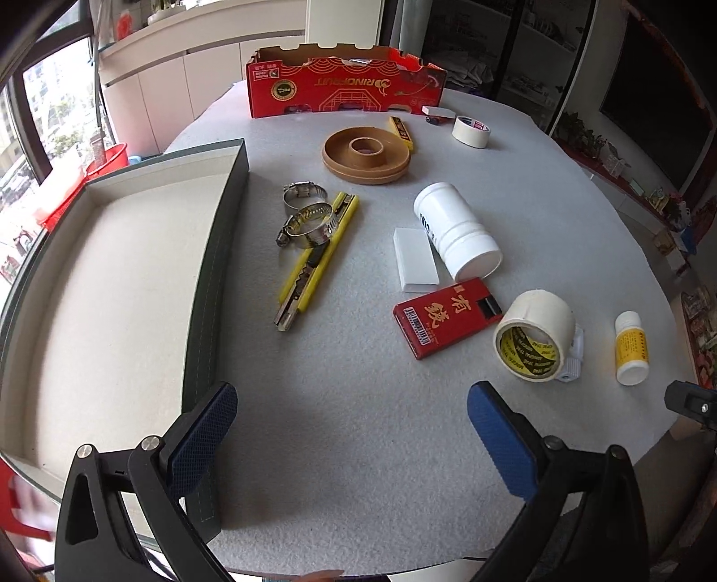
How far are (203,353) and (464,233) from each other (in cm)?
16.4

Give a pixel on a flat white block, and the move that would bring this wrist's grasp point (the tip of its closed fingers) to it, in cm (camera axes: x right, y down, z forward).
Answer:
(415, 260), offset (4.2, -6.5, 4.5)

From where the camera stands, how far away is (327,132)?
0.940 ft

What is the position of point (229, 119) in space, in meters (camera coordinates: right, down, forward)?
(-0.180, -0.274, 0.307)

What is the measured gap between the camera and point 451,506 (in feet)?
0.357

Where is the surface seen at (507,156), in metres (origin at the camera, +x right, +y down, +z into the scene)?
(0.231, -0.221, 0.316)

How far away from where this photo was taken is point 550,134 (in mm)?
1094

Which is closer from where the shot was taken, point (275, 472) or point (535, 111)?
point (275, 472)

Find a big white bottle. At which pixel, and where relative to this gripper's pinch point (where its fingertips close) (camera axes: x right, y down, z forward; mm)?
(457, 231), offset (67, -82, 31)

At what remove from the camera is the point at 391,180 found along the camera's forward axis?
8.94 inches

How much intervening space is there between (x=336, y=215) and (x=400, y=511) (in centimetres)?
19.5

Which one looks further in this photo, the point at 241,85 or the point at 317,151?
the point at 241,85

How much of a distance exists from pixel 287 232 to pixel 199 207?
3.66 inches

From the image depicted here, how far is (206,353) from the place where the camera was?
12.5cm

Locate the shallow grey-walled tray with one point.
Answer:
(112, 278)

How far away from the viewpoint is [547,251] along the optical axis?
21.5 cm

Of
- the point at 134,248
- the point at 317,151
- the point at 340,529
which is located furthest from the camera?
the point at 317,151

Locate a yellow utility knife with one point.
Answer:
(316, 258)

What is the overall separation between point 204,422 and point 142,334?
102mm

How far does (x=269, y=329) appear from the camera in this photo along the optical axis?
0.502 feet

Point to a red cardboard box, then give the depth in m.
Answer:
(345, 87), 0.297 m

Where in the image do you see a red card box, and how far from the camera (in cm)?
(448, 323), 15.3 cm

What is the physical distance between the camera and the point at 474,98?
1.548 ft
